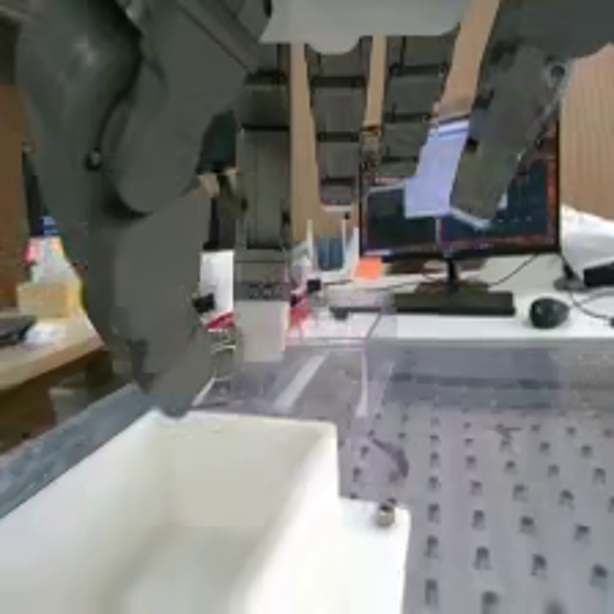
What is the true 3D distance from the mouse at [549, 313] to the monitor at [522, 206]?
35.0 cm
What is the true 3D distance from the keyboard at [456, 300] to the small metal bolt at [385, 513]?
80.4 cm
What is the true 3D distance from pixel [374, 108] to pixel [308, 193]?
68.9 cm
